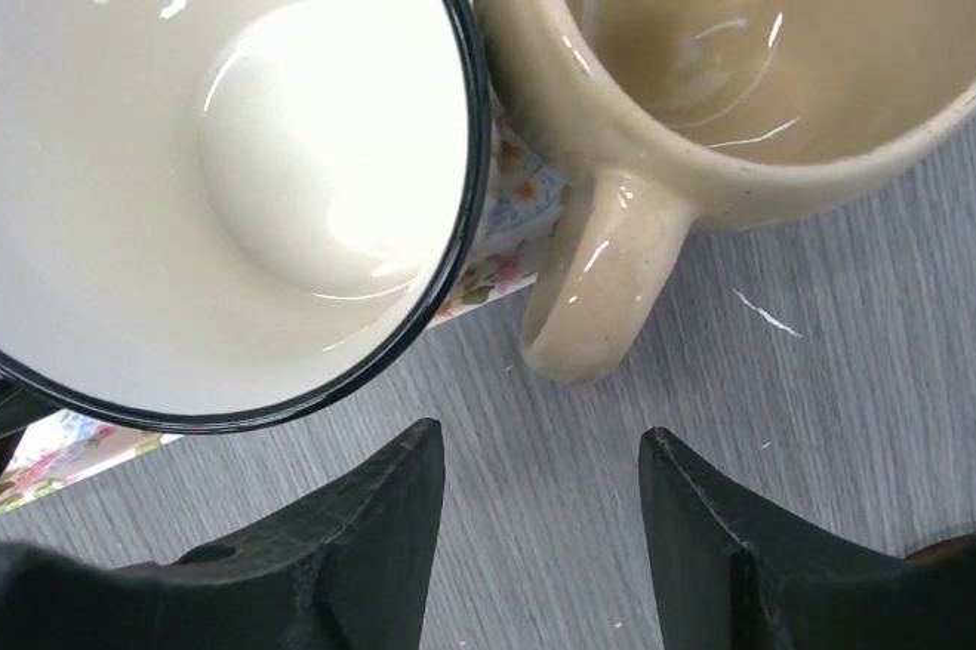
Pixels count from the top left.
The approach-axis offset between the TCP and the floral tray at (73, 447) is 2.4 cm.
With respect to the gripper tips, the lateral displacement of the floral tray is 14.5 cm left.
